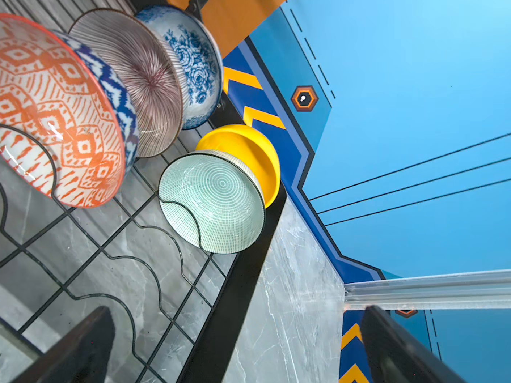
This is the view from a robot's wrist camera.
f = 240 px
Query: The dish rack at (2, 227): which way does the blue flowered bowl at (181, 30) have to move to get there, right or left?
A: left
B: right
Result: A
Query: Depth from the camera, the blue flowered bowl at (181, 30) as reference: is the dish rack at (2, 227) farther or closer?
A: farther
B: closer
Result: B
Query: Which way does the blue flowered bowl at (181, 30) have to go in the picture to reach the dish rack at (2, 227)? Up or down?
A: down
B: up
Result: A
